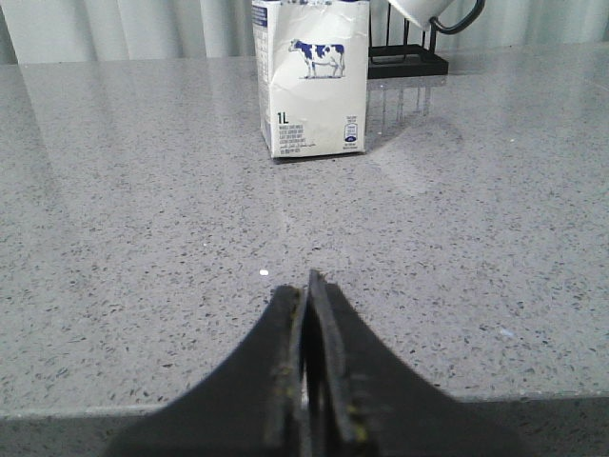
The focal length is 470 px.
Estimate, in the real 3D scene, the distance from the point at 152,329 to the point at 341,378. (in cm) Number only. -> 15.0
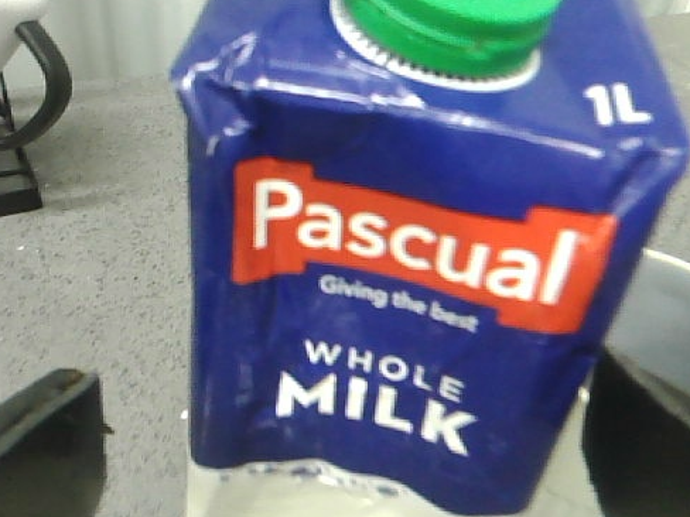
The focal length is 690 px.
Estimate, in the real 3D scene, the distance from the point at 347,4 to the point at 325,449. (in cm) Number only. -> 7.7
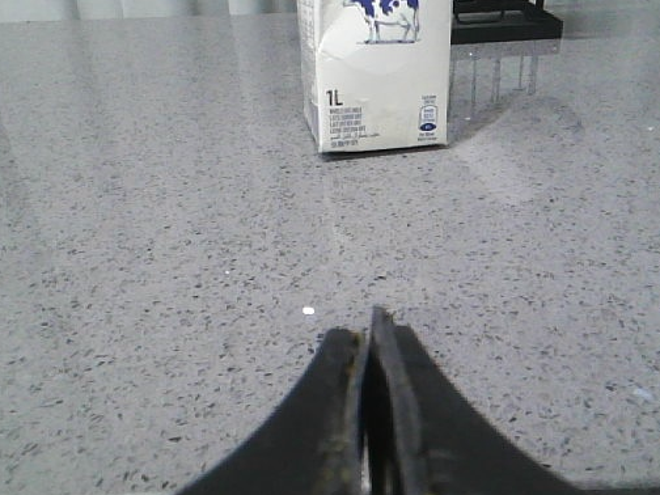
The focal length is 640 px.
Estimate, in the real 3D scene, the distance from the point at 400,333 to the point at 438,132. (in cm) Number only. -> 25.9
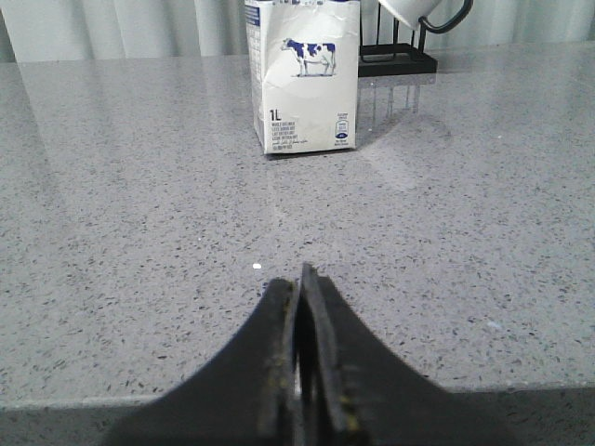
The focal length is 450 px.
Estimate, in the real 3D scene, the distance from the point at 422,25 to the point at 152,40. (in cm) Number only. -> 41.7
